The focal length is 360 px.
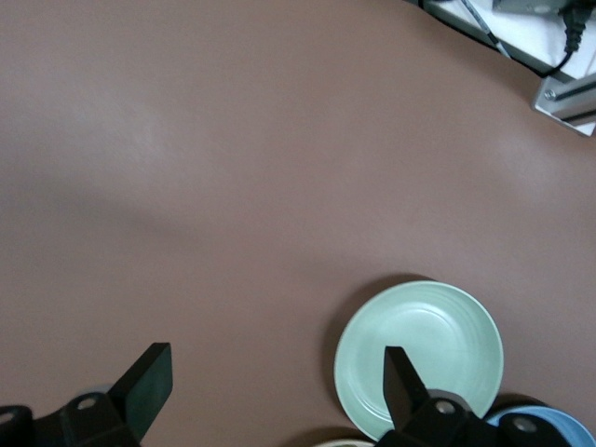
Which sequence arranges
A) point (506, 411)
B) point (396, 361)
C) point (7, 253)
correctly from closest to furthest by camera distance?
point (396, 361), point (7, 253), point (506, 411)

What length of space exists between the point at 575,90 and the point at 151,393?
479 mm

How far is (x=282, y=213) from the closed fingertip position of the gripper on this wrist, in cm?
25.3

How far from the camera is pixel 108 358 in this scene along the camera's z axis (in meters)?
0.397

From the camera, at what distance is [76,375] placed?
0.395m

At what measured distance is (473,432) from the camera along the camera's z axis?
9.9 cm

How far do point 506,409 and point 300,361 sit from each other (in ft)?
0.845

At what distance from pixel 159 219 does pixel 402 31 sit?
0.343 meters

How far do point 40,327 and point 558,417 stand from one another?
1.981ft

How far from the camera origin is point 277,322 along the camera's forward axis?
412 millimetres

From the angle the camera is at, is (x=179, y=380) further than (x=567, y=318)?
No

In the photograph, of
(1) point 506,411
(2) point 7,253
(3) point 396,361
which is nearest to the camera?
(3) point 396,361

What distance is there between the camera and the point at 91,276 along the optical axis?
39.0 cm

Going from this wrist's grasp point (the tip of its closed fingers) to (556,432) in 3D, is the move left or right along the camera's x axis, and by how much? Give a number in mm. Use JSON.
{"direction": "right", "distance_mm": 77}

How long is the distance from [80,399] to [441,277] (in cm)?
39.3

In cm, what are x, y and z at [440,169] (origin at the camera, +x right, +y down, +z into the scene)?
(16.2, -6.8, 41.8)

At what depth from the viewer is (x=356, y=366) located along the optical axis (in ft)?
1.353

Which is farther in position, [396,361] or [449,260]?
[449,260]

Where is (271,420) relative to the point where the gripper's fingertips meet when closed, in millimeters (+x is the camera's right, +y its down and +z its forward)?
(-24, 163, 255)

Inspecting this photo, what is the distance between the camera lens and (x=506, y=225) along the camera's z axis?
0.430 metres

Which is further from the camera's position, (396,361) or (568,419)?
(568,419)

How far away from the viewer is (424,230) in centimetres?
42.1

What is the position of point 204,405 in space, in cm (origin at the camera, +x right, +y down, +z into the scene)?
(-11.0, 20.4, 41.0)

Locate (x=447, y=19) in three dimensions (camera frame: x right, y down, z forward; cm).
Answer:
(16.8, -23.9, 41.0)

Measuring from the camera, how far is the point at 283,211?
1.328 ft

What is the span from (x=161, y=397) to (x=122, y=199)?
0.298m

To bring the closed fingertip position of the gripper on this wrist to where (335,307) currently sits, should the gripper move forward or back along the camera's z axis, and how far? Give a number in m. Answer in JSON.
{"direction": "forward", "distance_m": 0.253}
